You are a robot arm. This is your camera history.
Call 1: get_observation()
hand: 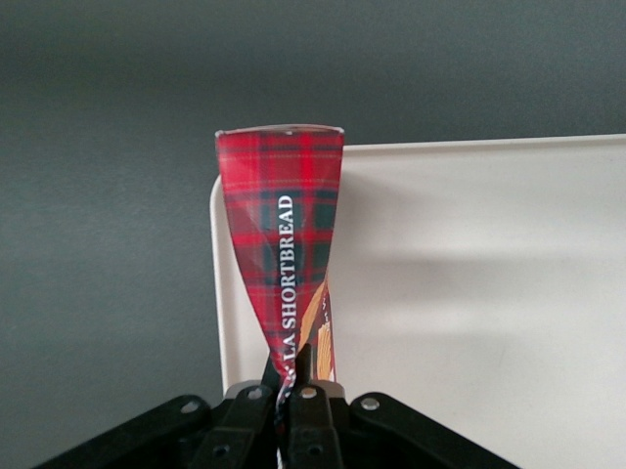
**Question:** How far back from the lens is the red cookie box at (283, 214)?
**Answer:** About 4.7 inches.

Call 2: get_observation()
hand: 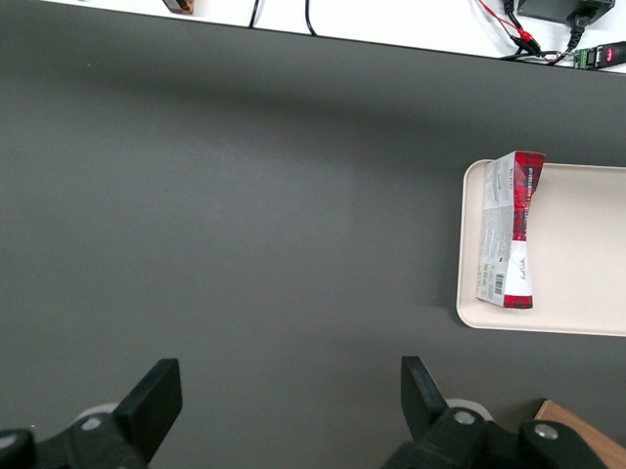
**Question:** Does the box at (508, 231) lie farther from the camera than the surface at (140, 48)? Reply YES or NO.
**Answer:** NO

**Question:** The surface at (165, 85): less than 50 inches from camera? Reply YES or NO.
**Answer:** YES

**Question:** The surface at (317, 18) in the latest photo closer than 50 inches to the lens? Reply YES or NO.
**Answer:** YES

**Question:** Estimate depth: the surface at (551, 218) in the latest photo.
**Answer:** Around 23.7 inches.

